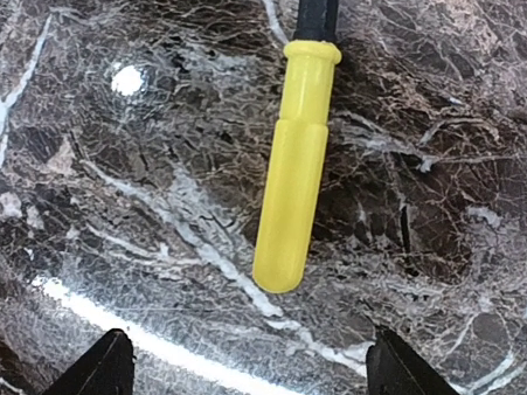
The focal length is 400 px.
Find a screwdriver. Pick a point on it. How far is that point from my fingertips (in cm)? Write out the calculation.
Where the fingertips would meet: at (252, 352), depth ≈ 9.4 cm
Screwdriver: at (299, 143), depth ≈ 12.2 cm
Ahead = object depth - fingertip depth = 12.2 - 9.4 = 2.8 cm
Right of the fingertips ≈ 1.4 cm
Down from the fingertips ≈ -5.4 cm
Total distance = √(ahead² + right² + down²) = √(2.8² + 1.4² + (-5.4)²) = 6.2 cm
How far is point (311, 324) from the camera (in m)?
0.136
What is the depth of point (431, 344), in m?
0.131
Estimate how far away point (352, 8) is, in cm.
13.5
